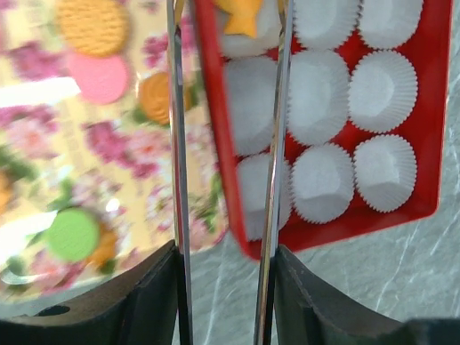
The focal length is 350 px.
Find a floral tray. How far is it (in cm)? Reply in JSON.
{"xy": [71, 152], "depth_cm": 28.6}
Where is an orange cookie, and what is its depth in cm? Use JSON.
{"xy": [93, 24], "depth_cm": 25.0}
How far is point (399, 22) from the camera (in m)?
0.308
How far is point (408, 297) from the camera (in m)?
0.458
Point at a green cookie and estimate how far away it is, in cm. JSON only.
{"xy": [71, 236], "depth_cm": 29.0}
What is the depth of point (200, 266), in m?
0.358
